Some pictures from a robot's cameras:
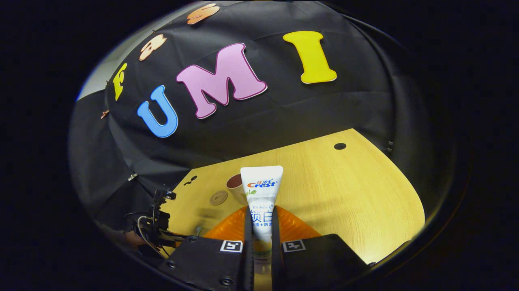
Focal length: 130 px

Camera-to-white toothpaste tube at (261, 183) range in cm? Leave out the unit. 12.6
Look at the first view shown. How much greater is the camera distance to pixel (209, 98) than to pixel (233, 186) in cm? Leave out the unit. 10.3
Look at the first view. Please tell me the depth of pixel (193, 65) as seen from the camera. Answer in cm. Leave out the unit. 40.3
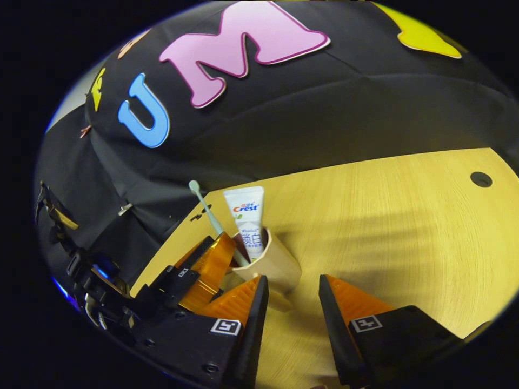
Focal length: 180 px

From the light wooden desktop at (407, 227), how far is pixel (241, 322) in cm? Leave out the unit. 26.1
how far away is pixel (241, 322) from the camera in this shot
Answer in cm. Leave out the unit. 7.2
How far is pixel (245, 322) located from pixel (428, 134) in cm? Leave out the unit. 47.5
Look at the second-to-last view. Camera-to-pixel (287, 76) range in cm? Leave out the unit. 43.8
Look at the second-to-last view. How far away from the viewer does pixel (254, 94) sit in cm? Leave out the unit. 49.7
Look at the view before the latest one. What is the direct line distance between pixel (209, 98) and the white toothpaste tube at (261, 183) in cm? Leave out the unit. 52.9
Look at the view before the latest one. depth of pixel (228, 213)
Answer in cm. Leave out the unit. 37.5
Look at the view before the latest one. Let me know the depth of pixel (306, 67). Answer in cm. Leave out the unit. 40.2
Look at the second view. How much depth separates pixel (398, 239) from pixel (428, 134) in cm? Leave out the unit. 4.1
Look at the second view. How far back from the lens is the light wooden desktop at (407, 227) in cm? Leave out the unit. 18.6
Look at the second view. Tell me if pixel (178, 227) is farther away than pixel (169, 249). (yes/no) Yes
